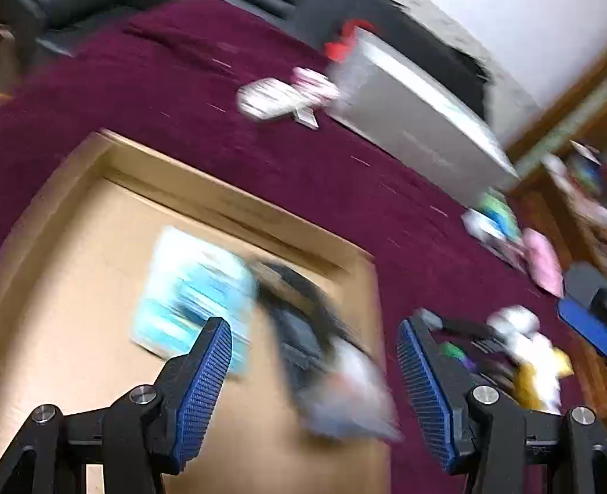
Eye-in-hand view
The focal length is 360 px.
Input: Is point (463,56) set back farther from the camera than point (224,154)?
Output: yes
Input: Looking at this photo, is point (209,125) or point (552,290) farther from where the picture was taken?
Output: point (552,290)
Input: Compute the depth of point (557,193) in camera coordinates. Use cm. Number only.
Output: 118.9
Input: Of point (405,193) and point (122,386), which one is farther from the camera?
Output: point (405,193)
Input: How far is it from point (552,290) over to point (224,154), in cm? Number only.
Output: 64.0
